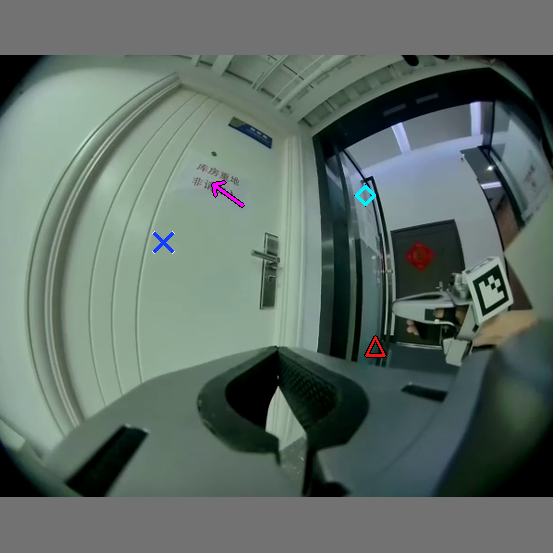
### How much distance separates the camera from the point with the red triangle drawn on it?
104.3 cm.

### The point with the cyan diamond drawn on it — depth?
120.4 cm.

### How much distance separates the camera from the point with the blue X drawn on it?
37.3 cm.

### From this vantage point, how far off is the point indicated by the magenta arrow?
48.8 cm.

